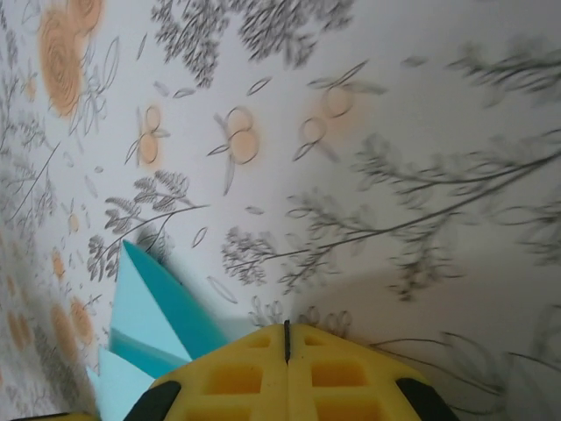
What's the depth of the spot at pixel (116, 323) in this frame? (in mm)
149 mm
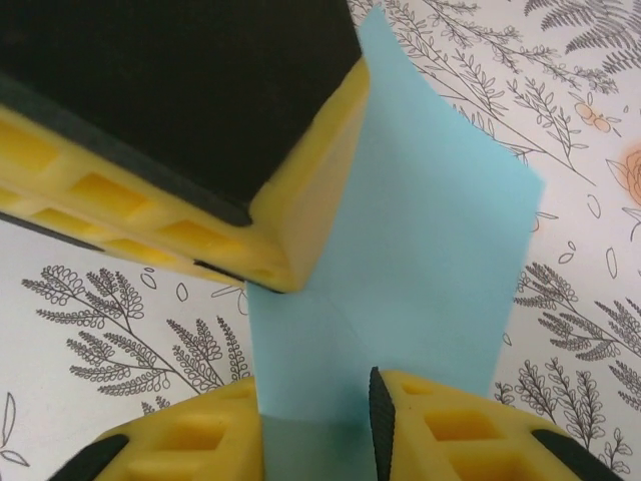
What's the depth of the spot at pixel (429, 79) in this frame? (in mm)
173 mm
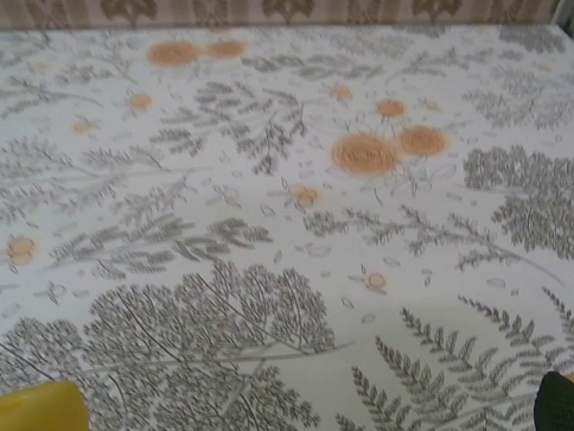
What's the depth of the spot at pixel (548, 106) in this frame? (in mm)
324 mm
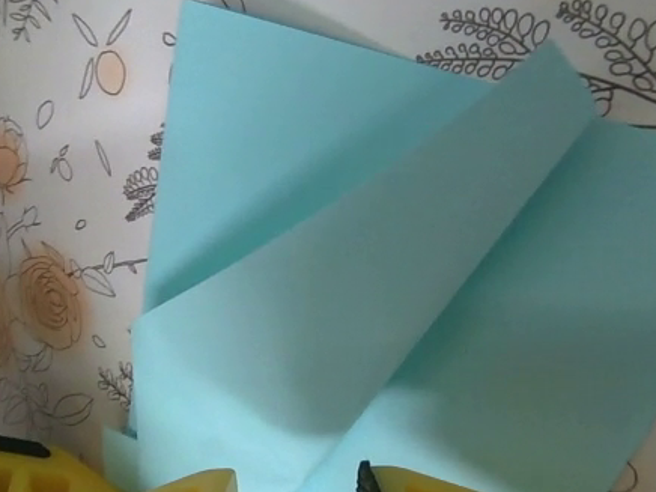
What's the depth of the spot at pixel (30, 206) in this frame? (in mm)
148 mm
